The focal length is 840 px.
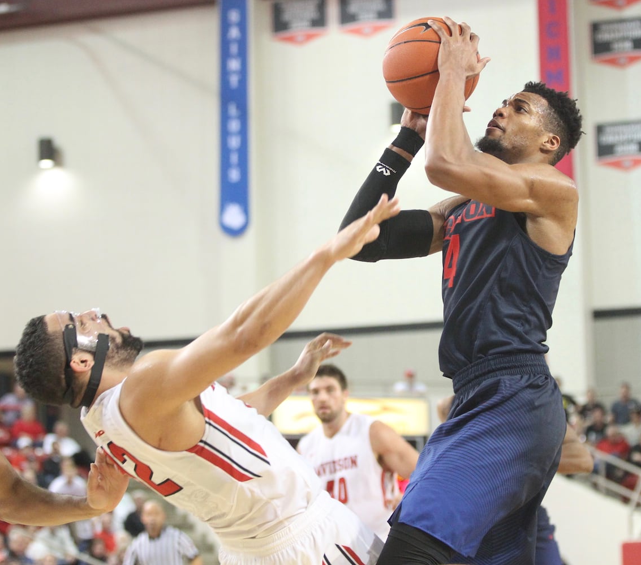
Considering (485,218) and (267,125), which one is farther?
(267,125)

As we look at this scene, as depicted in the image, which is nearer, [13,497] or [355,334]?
[13,497]

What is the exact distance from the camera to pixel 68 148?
16.9m

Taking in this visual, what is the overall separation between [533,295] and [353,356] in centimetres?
1223

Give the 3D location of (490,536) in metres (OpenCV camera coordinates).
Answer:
(0.59, 0.88, 2.90)

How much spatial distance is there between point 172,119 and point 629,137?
28.0 ft

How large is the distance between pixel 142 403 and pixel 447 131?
141 cm

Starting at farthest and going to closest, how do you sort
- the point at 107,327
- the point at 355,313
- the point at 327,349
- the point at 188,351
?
1. the point at 355,313
2. the point at 327,349
3. the point at 107,327
4. the point at 188,351

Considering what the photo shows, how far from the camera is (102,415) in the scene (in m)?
2.90

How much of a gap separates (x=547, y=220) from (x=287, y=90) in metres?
13.6

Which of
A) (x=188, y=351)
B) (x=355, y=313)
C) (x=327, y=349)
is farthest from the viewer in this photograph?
(x=355, y=313)

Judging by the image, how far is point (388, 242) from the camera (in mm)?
3549

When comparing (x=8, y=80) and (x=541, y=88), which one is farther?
(x=8, y=80)

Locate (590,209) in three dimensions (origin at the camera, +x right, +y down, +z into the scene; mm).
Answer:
(4830, -1301, 15023)

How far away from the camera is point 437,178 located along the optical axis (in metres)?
2.97

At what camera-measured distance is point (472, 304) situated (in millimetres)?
3045

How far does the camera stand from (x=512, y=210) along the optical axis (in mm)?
2959

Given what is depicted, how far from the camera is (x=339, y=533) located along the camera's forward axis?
10.3ft

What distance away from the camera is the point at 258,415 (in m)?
3.30

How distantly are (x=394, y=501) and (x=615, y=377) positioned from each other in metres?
9.85

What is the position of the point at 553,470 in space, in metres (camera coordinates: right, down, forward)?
(0.83, 0.67, 3.01)

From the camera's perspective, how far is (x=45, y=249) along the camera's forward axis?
16.7 metres

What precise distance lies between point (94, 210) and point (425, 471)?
14.7 metres
